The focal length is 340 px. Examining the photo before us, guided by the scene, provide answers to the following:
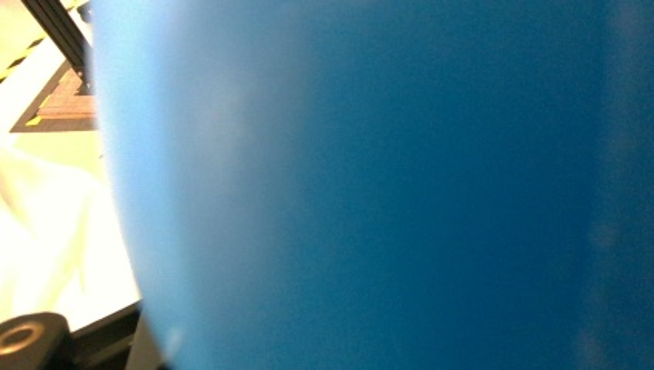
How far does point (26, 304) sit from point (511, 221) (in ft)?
1.211

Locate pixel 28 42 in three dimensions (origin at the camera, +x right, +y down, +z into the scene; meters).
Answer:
(-1.492, -0.712, 1.671)

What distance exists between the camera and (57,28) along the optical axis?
1239 millimetres

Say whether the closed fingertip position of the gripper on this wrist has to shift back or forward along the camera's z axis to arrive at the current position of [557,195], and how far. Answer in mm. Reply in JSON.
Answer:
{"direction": "back", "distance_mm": 76}

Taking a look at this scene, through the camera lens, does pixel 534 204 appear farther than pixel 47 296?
No

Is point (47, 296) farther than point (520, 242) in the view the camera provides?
Yes

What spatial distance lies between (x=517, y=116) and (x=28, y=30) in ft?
8.064

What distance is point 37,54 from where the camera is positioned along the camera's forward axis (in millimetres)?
1631

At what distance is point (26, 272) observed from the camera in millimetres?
285

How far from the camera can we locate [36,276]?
289 millimetres

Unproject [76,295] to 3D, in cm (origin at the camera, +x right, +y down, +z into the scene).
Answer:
(-23.5, 10.4, 31.2)

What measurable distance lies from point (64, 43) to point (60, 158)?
17.99 inches

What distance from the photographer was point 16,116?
4.463ft

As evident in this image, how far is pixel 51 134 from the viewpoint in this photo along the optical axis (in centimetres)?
128.9

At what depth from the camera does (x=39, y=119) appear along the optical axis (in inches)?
53.03

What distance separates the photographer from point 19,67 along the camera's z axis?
156.7 cm

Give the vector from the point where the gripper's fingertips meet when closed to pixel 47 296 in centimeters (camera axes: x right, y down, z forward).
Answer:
(-25.3, 9.2, 17.8)

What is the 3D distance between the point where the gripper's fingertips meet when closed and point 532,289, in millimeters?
77

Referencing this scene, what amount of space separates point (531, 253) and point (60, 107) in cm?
179.4

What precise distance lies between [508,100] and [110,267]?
40.0cm

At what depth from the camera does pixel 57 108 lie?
138.6 cm

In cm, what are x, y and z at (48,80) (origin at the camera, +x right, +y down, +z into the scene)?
(-125.3, -46.7, 150.0)
